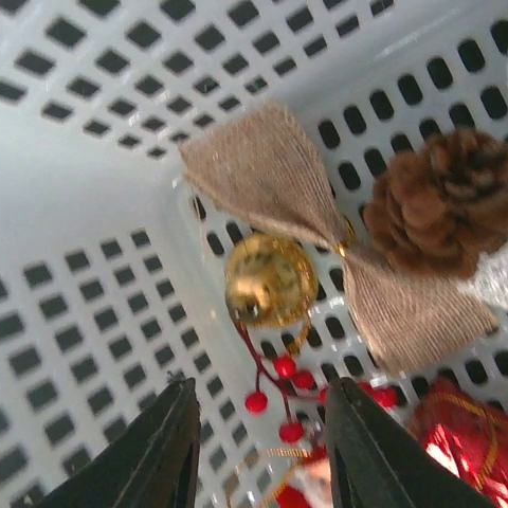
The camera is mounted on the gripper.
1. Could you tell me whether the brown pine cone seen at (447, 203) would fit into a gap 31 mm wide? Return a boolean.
false
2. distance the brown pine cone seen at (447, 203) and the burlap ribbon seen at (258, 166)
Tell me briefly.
I get 61 mm.
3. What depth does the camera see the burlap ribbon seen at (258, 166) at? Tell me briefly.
Looks like 138 mm.
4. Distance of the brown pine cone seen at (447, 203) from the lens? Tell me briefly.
About 100 mm from the camera.
